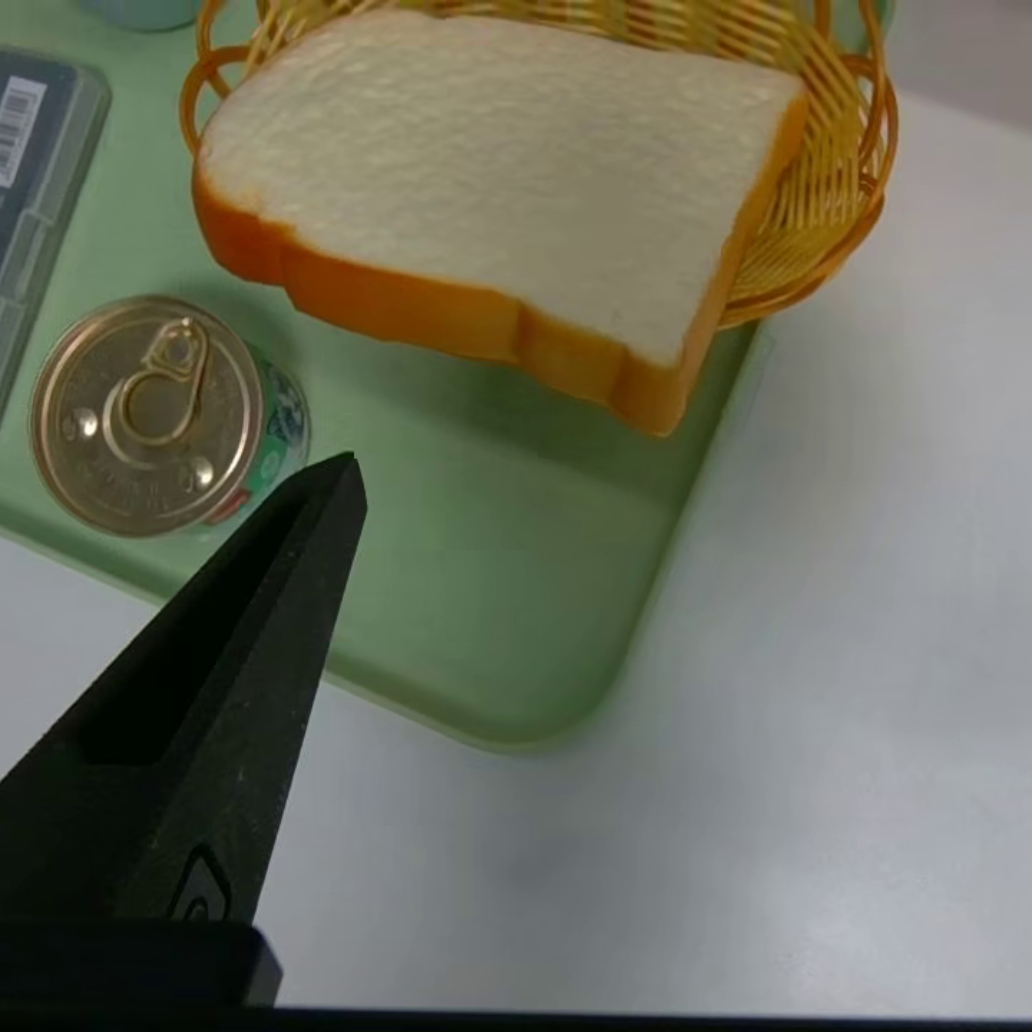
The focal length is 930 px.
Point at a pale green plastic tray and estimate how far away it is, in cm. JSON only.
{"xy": [523, 492], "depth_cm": 27.4}
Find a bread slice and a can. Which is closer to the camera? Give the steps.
Bread slice: pixel (486, 181), depth ≈ 21.0 cm
Can: pixel (166, 413), depth ≈ 25.1 cm
Comparison: 21.0 < 25.1
Closer: bread slice
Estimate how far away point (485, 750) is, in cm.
26.8
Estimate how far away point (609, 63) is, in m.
0.24
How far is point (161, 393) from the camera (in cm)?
25.1
